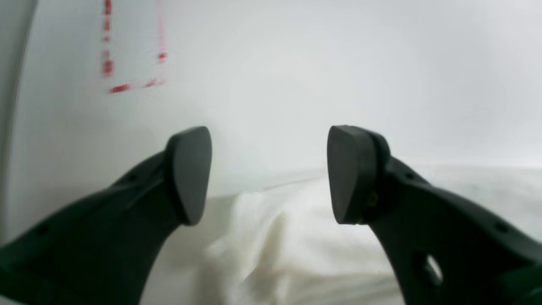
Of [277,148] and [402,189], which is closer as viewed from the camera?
[402,189]

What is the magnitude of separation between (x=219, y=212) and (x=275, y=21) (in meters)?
0.257

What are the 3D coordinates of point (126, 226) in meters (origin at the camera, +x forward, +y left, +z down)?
(0.066, 0.043, 0.021)

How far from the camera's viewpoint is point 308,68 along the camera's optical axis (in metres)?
0.286

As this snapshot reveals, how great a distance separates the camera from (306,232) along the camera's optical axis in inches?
9.56

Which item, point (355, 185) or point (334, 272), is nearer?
point (355, 185)

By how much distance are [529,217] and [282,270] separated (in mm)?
239

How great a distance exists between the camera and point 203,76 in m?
0.305

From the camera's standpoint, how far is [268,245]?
0.247 m

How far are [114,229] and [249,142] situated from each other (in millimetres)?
221

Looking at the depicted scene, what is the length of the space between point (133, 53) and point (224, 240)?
28.6 cm

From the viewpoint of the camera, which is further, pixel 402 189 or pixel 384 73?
pixel 384 73

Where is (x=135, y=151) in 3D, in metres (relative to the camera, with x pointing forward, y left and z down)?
(0.300, 0.183, -0.005)

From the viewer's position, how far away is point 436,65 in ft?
0.836

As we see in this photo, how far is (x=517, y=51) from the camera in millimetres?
239

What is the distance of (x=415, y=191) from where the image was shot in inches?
2.67

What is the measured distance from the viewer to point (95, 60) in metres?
0.331

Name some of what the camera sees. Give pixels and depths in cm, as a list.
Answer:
- T-shirt (296, 241): 24.3 cm
